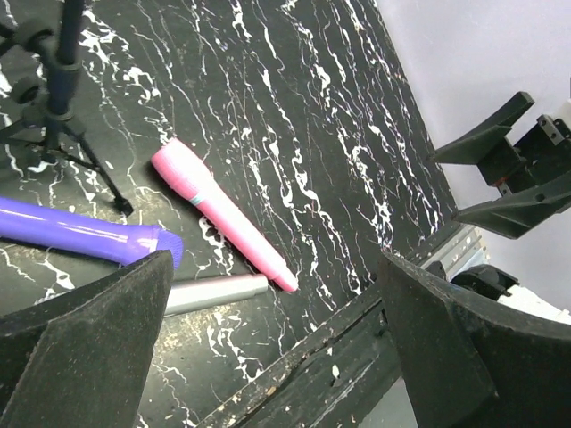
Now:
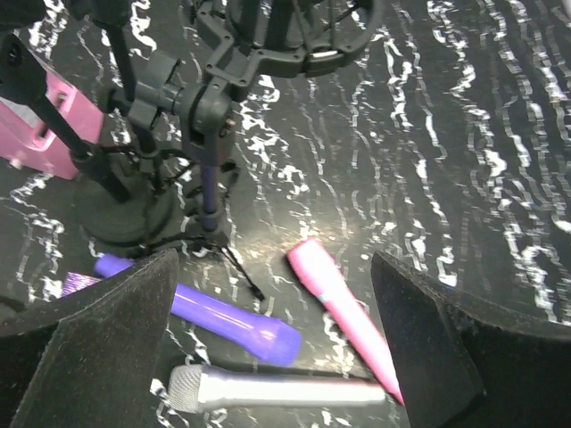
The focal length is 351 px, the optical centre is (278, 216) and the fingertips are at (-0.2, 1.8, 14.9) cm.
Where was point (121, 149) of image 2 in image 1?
out of view
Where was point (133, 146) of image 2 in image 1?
out of view
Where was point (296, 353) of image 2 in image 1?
[179, 261]
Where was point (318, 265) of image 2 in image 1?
[188, 164]
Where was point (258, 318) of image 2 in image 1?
[131, 228]
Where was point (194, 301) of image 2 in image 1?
[44, 218]
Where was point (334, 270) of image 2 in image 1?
[205, 170]
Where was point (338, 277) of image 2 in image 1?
[210, 177]
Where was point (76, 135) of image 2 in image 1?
out of view
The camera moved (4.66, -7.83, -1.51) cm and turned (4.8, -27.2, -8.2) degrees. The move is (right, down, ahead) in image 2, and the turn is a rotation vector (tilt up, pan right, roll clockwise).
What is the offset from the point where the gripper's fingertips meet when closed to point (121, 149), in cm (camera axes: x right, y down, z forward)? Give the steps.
Same point in image 1: out of view, so can't triangulate
Estimated depth ~ 34.6 cm
Right of the camera ~ -15.6 cm
Down from the camera ~ -6.7 cm
Offset = (right, down, depth) - fingertips = (-15.6, -6.7, 34.6) - (-0.2, 1.8, 14.9) = (-15.4, -8.5, 19.7) cm
If I closed now, would that point be between the fingertips? no
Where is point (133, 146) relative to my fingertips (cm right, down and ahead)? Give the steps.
Same point in image 1: out of view, so can't triangulate
Estimated depth ~ 32.9 cm
Right of the camera ~ -13.8 cm
Down from the camera ~ -6.6 cm
Offset = (right, down, depth) - fingertips = (-13.8, -6.6, 32.9) - (-0.2, 1.8, 14.9) = (-13.6, -8.4, 18.0) cm
If I closed now, would that point be between the fingertips? no
